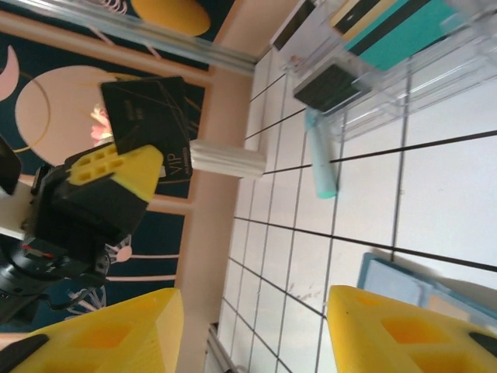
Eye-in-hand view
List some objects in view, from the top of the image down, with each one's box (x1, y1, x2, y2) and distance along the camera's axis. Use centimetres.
clear acrylic organizer: [284, 0, 497, 141]; 25.8 cm
black card: [101, 77, 193, 183]; 21.4 cm
turquoise marker: [304, 108, 337, 199]; 39.0 cm

